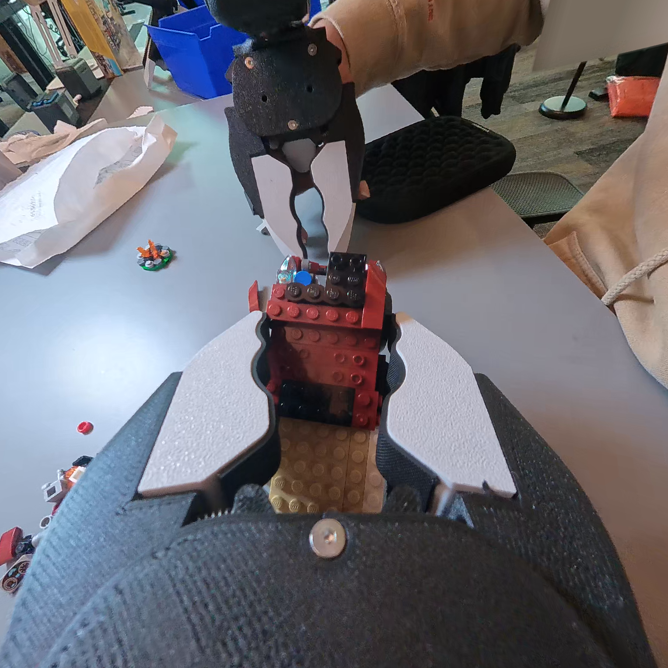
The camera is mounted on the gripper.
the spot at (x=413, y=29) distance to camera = 248 mm
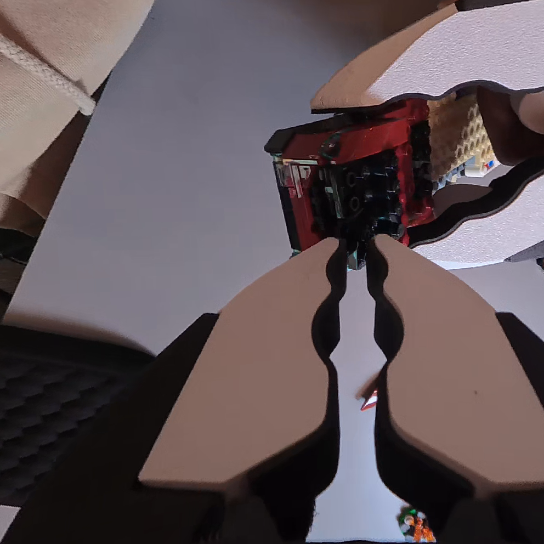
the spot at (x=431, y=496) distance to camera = 66 mm
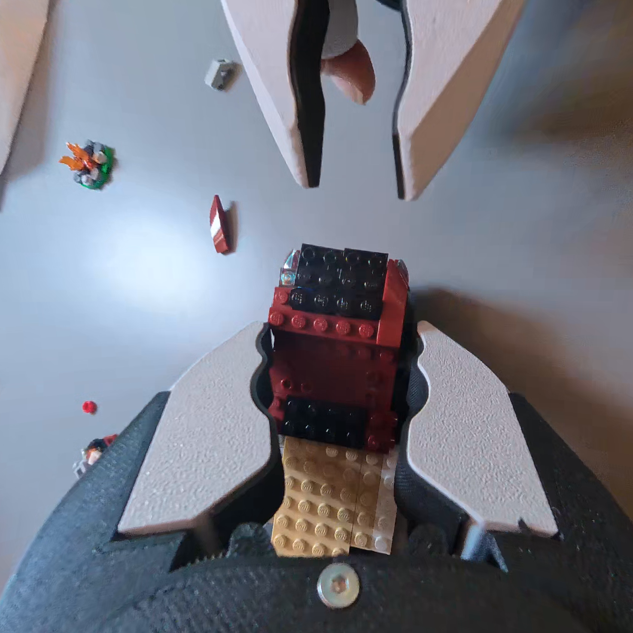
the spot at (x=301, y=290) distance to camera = 126 mm
